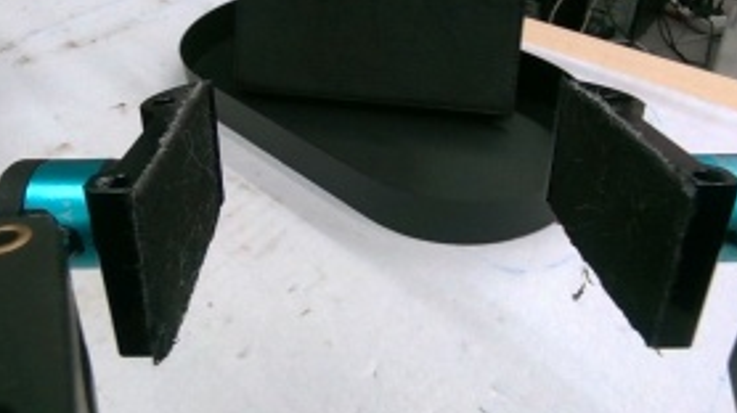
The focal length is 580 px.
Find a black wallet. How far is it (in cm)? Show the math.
Position in the image: (388, 27)
Edges: (236, 19), (522, 36)
Apparent span = √((522 − 236)² + (36 − 19)²) = 287 px
True span ≈ 18.4 cm
Depth = focal length × true span ÷ apparent span = 580 × 18.4 ÷ 287 = 37.2 cm
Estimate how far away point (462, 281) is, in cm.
26.6
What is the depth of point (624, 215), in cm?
8.5
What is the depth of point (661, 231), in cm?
7.6
